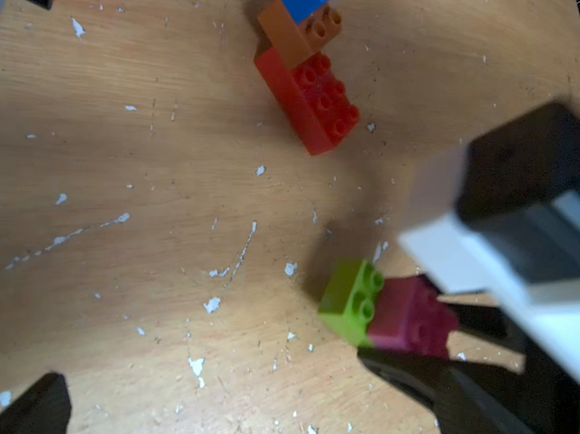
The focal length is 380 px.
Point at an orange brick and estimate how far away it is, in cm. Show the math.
Location: (300, 40)
Opposite edges: (271, 42), (328, 4)
Span in pixels = sqrt((328 - 271)^2 + (42 - 4)^2) = 69 px
Actual span: about 3.5 cm
Distance from the camera = focal length * actual span / span in pixels = 380 * 3.5 / 69 = 19.3 cm
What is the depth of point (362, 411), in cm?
22.1
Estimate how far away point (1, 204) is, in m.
0.142
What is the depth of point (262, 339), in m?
0.193
